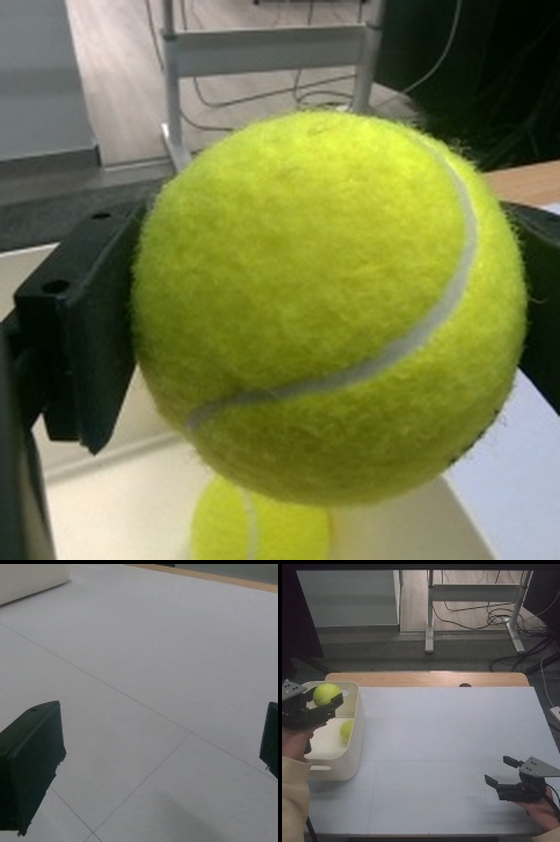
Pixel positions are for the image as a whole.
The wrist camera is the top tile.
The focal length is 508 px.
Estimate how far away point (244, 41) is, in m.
1.692
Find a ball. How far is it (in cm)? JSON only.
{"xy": [330, 311], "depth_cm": 5.6}
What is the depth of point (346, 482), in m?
0.064
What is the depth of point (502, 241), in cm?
6.5
